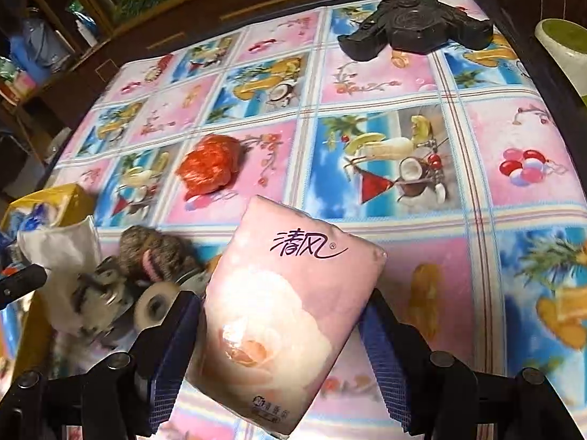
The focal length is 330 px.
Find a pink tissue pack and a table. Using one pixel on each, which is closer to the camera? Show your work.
Pink tissue pack: pixel (288, 311), depth ≈ 10.4 cm
Table: pixel (536, 188), depth ≈ 19.8 cm
Depths: 10.4 < 19.8
Closer to the camera: pink tissue pack
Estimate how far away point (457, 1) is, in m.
0.367
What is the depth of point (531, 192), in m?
0.198
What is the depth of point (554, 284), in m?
0.158
